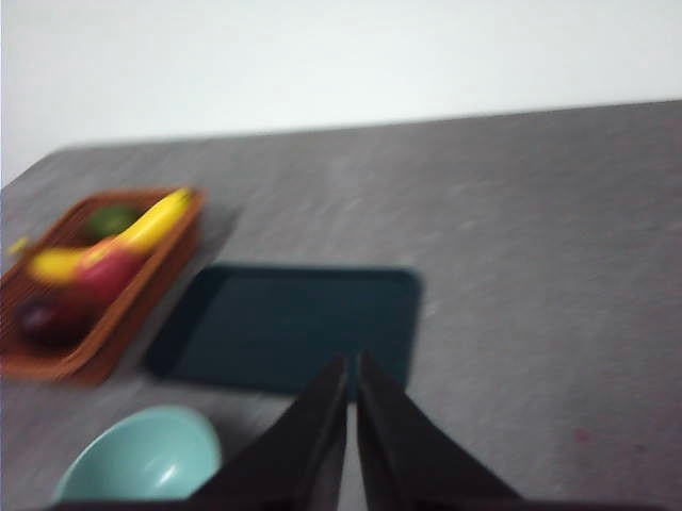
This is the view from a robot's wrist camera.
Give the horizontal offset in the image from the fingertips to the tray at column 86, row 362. Lining my fingers up with the tray at column 86, row 362 takes a sideways move of 23.6 cm to the left.
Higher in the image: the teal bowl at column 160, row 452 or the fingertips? The fingertips are higher in the image.
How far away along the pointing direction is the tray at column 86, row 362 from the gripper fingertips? The fingertips would come level with the tray at column 86, row 362 after a forward move of 26.6 cm.
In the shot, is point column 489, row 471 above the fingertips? No.
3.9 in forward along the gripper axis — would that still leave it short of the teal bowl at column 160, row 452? yes
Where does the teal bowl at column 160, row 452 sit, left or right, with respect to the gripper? Horizontally, the teal bowl at column 160, row 452 is offset from the gripper to the left.
